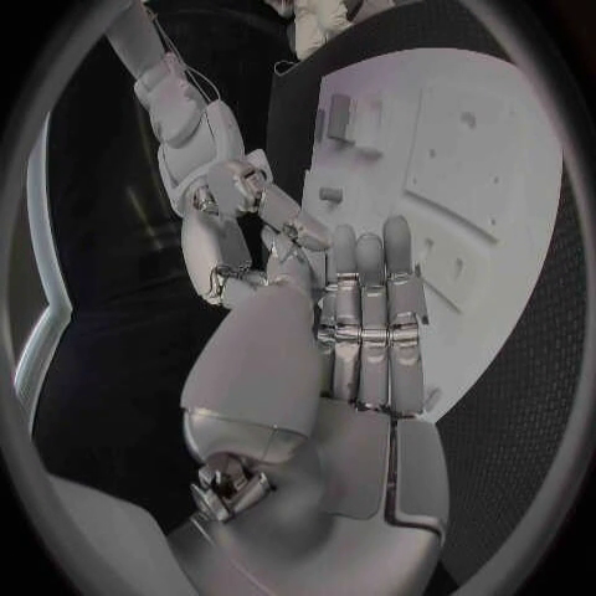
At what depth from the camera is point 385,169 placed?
0.558ft

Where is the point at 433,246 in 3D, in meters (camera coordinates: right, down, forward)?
(0.134, -0.042, 0.134)

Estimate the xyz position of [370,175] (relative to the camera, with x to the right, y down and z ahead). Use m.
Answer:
(0.094, -0.133, 0.192)

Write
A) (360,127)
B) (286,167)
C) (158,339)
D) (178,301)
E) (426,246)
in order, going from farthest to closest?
(178,301) > (158,339) > (286,167) > (360,127) > (426,246)

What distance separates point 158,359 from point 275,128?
1028 millimetres

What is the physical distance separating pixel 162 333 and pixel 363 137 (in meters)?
1.185

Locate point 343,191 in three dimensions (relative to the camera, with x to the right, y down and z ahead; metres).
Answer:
(0.064, -0.128, 0.228)

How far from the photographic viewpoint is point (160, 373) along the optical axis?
664mm

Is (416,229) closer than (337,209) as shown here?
Yes

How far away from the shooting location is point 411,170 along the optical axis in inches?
5.39

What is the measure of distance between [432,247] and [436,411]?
0.162 m

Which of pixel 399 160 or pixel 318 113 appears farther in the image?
pixel 318 113

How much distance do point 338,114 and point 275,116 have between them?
0.361m

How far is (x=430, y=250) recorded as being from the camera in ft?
0.453

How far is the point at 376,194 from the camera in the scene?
0.625ft

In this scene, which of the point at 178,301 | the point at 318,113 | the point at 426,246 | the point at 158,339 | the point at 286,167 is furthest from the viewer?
the point at 178,301

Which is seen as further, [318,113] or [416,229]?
[318,113]

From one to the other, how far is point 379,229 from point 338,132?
131 mm

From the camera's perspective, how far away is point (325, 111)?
0.716 feet

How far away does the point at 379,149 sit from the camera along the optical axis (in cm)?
16.3

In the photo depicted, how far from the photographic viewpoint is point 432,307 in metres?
0.152

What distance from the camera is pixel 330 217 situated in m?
0.263
